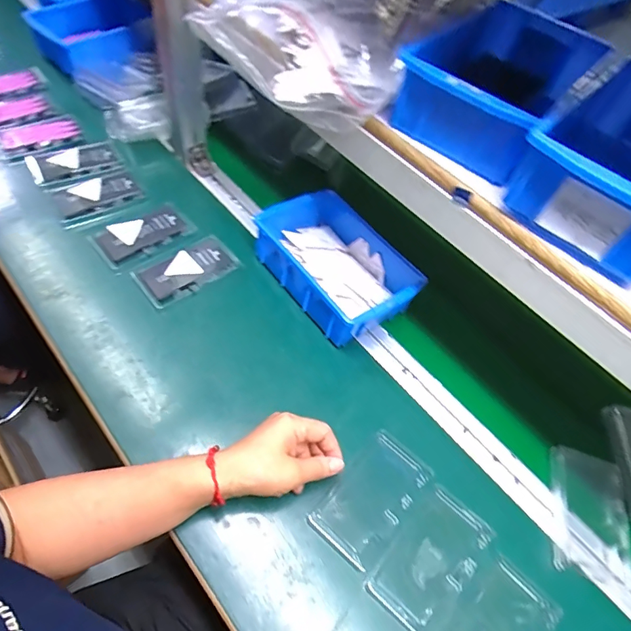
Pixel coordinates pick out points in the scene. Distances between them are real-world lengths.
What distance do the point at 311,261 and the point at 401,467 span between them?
0.283 meters

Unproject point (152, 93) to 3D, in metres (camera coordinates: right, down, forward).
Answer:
(-0.259, -0.348, 0.709)

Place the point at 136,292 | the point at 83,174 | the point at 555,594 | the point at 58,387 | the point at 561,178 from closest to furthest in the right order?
the point at 561,178 → the point at 555,594 → the point at 136,292 → the point at 83,174 → the point at 58,387

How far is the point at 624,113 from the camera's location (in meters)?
0.440

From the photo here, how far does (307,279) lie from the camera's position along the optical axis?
53.9 cm

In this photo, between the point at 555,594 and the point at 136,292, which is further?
the point at 136,292

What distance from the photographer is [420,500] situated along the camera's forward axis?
1.472 feet

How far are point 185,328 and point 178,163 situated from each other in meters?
0.320

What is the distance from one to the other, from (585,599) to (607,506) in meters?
0.102

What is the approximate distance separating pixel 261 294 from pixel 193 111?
280 millimetres

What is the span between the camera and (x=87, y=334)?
1.680ft

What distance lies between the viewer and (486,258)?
0.528 m

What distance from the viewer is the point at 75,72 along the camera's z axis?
745 mm

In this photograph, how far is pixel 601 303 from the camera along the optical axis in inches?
13.99

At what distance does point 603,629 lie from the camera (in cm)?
41.9

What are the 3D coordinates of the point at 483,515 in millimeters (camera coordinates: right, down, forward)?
(172, 207, 456)

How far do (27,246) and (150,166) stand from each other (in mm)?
232

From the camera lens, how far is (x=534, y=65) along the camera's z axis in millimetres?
487

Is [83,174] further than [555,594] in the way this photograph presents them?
Yes

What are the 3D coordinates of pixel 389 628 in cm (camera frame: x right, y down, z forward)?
(6.6, 28.2, 38.7)

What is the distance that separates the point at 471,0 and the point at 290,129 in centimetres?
34.4

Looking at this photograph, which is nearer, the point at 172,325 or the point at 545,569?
the point at 545,569

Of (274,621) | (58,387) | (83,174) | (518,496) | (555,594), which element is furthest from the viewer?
(58,387)
